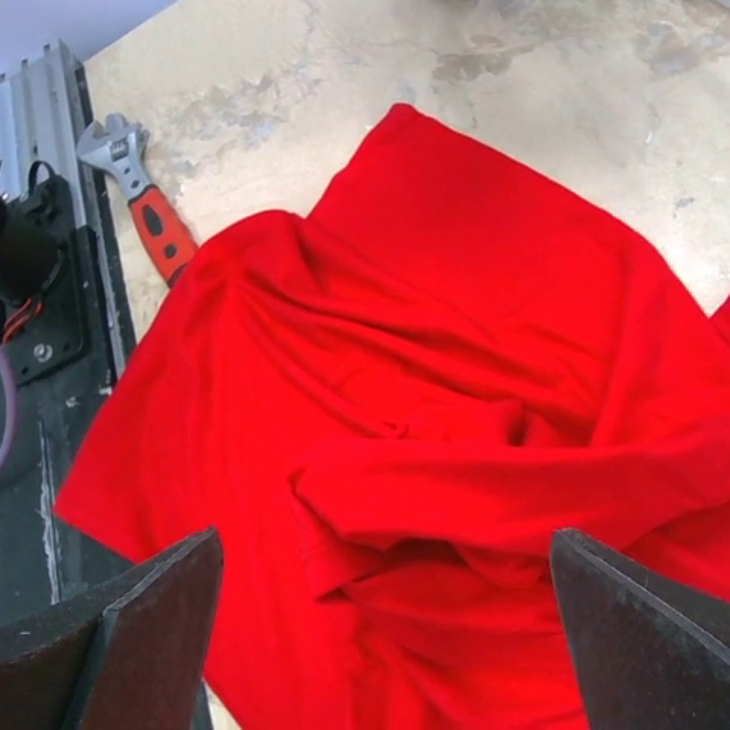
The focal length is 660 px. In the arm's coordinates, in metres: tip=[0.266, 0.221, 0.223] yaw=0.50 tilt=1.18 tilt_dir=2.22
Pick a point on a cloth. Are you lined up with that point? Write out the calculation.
Cloth: at (435, 379)
Where the gripper would land if lowered vertically: (516, 601)
Error right in the image ≈ -0.044 m
Error up in the image ≈ 0.131 m
Image right, in the arm's axes = (cos(yaw), sin(yaw)) = (cos(0.50), sin(0.50)) = (0.878, 0.479)
Image up, in the arm's axes = (-sin(yaw), cos(yaw)) = (-0.479, 0.878)
Move = error right · image right + error up · image up = -0.044 · (0.878, 0.479) + 0.131 · (-0.479, 0.878) = (-0.101, 0.094) m
Goal = tip + move = (0.266, 0.221) + (-0.101, 0.094) = (0.165, 0.315) m
Length of the move = √((-0.101)² + 0.094²) = 0.138 m
Lined up (within 0.02 m)? 0.138 ≥ 0.02, so no
